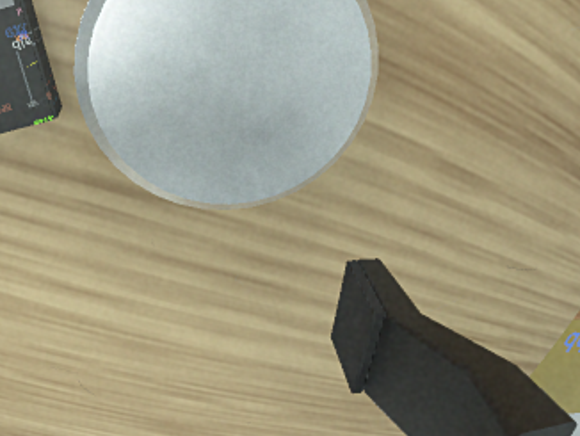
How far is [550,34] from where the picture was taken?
19.7 centimetres

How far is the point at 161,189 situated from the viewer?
0.492 ft

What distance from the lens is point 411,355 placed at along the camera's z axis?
0.093 meters

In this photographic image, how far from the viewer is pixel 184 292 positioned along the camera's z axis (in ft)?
0.693

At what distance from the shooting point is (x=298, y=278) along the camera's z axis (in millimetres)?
221

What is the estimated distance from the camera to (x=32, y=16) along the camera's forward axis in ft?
0.468

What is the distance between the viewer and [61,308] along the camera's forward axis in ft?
0.659

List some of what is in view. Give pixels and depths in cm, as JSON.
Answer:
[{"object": "can", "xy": [226, 61], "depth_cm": 13.7}]
